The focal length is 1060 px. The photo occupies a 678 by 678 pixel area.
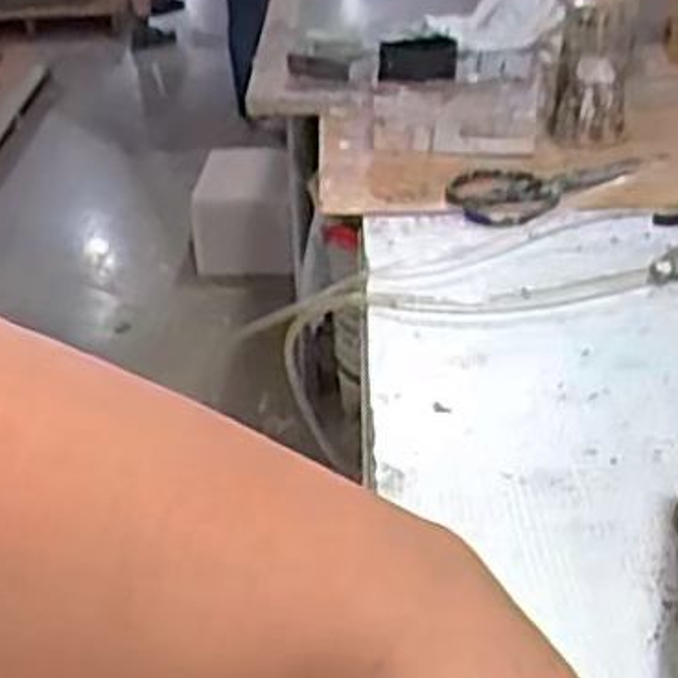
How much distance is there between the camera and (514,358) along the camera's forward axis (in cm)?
76.3

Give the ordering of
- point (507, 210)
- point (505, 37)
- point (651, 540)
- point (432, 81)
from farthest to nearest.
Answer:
point (505, 37) > point (432, 81) > point (507, 210) > point (651, 540)

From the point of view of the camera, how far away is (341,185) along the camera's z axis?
1013 mm

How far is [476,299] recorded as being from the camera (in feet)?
2.798

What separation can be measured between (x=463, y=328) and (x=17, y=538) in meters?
0.645

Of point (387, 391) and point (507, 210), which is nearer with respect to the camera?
point (387, 391)

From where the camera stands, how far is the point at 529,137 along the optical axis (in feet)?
3.614

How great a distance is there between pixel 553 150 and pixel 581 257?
0.697 ft

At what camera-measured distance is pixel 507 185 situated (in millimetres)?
1010

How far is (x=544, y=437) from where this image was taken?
0.680 m

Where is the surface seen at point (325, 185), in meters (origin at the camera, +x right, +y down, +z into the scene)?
(-0.013, -0.148, 1.026)

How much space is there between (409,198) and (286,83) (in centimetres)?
33.4

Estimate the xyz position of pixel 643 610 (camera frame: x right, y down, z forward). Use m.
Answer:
(0.162, 0.145, 0.565)

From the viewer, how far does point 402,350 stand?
31.60 inches

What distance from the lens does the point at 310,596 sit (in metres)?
0.223

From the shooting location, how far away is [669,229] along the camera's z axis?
92.7 centimetres

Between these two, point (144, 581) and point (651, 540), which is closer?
point (144, 581)

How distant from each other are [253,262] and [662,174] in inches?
66.70

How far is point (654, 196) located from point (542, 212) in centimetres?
10.6

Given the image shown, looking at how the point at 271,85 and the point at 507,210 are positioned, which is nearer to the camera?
the point at 507,210

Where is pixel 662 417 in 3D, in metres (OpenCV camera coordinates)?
(0.213, 0.052, 0.704)

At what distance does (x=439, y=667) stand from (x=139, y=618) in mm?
73

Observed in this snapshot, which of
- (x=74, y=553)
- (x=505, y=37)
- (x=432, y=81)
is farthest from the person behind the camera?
(x=505, y=37)
